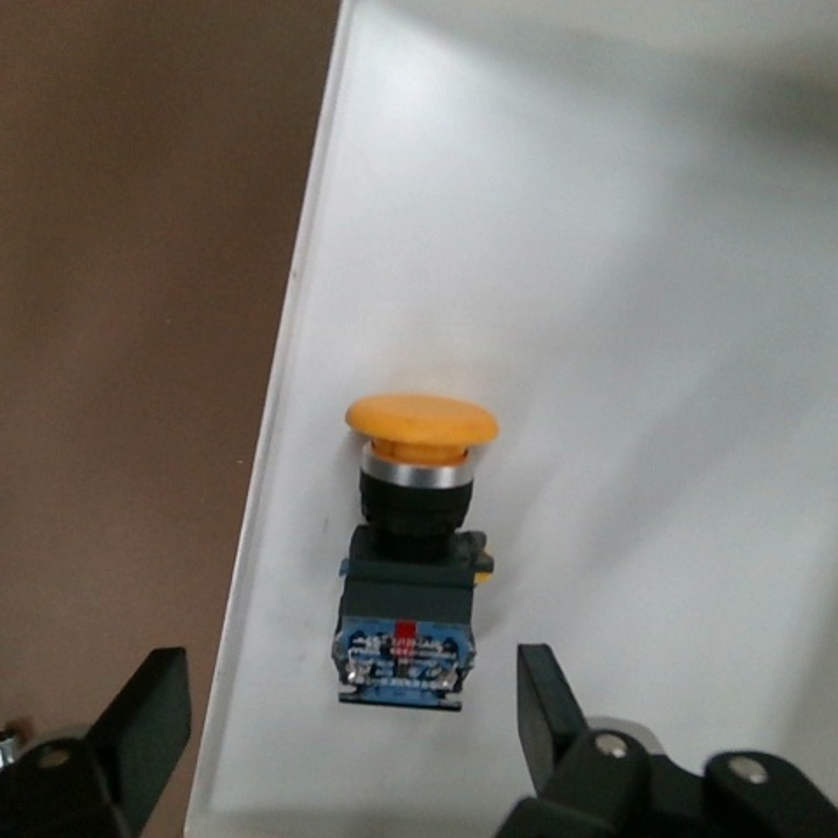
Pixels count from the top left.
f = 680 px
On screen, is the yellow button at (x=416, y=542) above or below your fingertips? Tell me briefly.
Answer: In the picture, the yellow button at (x=416, y=542) is above the fingertips.
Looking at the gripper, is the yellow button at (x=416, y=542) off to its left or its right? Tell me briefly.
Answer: Right.
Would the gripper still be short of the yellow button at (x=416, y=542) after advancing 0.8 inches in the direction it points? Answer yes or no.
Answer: Yes
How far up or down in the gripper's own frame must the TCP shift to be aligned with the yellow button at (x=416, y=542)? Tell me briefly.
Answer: Move 0.8 inches up.
